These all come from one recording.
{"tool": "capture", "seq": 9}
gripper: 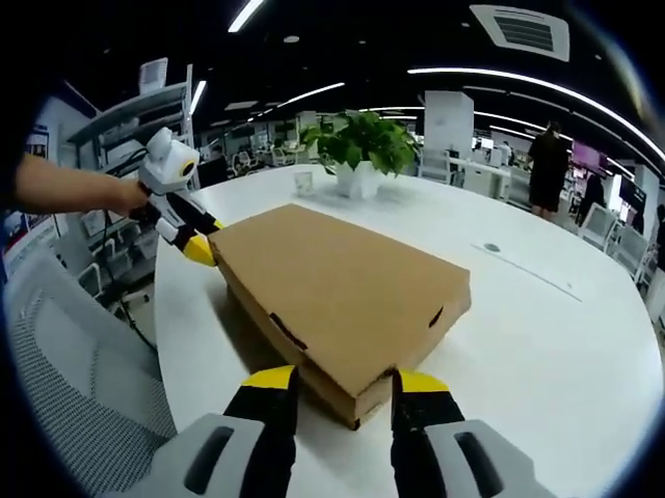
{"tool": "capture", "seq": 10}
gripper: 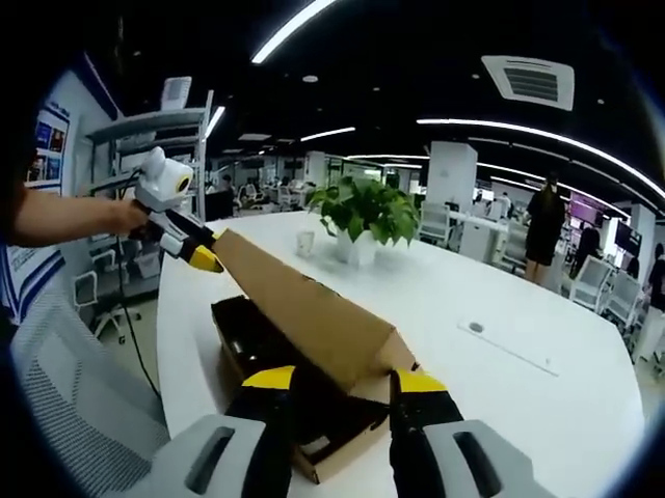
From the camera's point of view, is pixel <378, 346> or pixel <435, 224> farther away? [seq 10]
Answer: Pixel <435, 224>
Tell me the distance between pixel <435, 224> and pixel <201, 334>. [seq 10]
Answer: ~330 cm
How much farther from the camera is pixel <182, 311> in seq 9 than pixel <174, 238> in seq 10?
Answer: 5 cm
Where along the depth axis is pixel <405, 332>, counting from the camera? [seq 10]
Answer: ~43 cm
